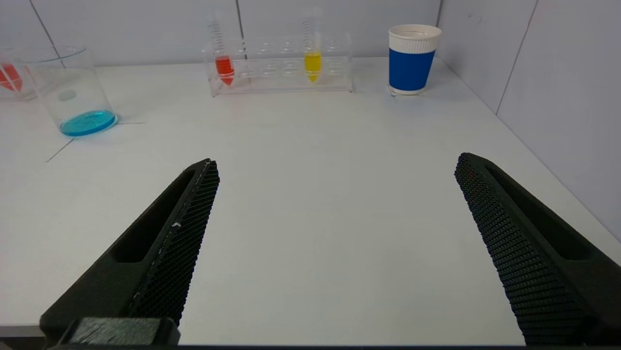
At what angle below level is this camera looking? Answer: 38°.
